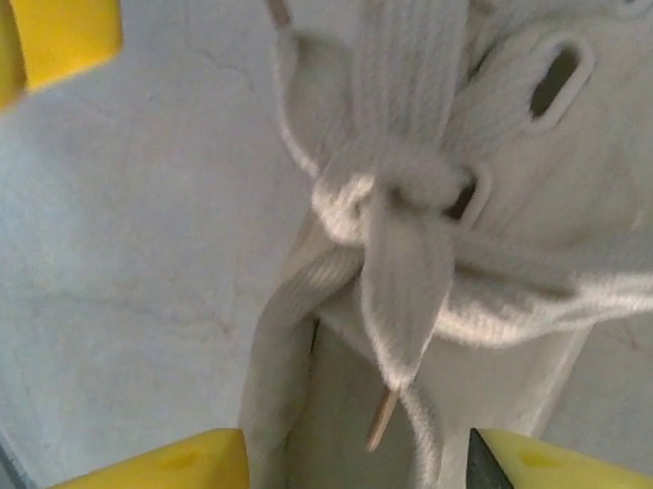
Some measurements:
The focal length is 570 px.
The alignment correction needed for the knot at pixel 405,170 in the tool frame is 8 mm right and 42 mm up.
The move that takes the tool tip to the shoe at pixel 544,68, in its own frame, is 37 mm right, 54 mm up and 50 mm forward.
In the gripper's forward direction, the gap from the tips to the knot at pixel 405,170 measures 21 mm.
